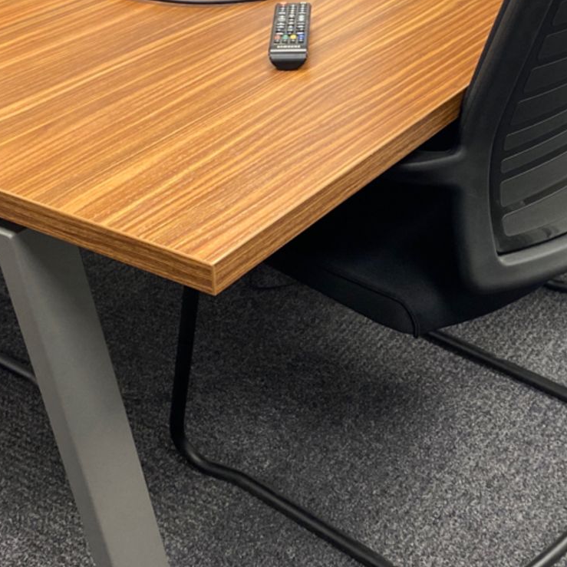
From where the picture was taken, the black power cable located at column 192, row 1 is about 1.74 m away.
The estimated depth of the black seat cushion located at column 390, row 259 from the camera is 1.66 m.
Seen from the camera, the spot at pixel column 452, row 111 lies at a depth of 1.50 m.
